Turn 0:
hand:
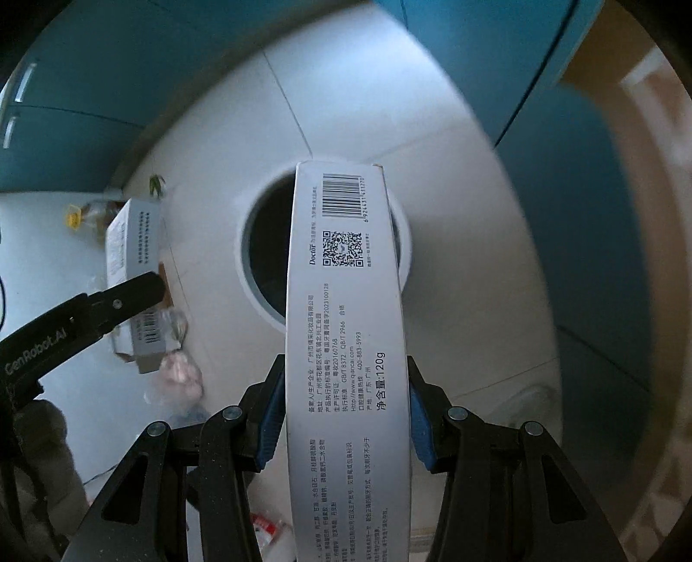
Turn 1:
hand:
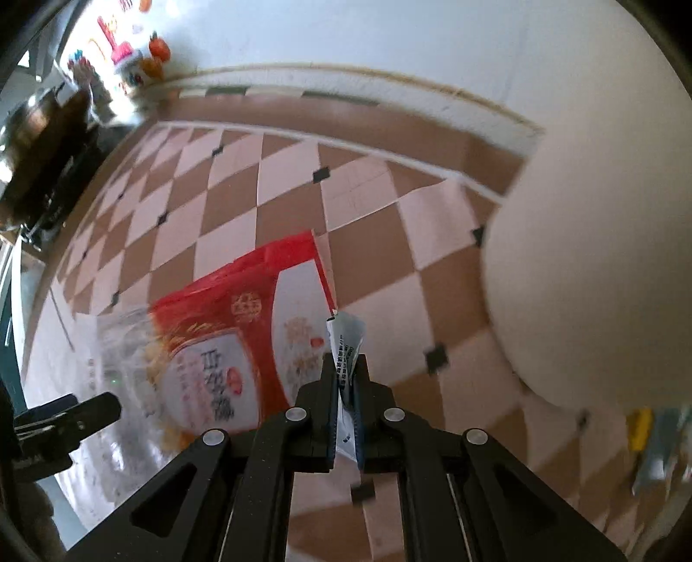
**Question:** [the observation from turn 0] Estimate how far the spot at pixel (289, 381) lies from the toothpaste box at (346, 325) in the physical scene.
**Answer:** 3.0 centimeters

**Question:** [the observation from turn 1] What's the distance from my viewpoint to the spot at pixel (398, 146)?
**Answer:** 17.8 centimeters

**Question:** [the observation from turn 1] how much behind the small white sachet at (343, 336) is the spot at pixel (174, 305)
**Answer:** 5.3 centimeters

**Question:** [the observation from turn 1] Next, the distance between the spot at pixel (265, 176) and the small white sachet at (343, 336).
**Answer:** 14.8 centimeters

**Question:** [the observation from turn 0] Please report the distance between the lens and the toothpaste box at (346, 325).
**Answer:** 10.1 centimeters

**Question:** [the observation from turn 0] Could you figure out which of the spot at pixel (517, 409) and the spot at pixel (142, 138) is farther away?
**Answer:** The spot at pixel (142, 138)

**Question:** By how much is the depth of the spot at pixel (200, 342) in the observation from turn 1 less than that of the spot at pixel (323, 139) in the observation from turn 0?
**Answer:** 41.1 centimeters

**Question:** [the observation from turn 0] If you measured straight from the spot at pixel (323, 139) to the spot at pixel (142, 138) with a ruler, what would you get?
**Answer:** 76.4 centimeters

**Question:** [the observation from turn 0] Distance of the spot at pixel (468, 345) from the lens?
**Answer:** 53.2 centimeters

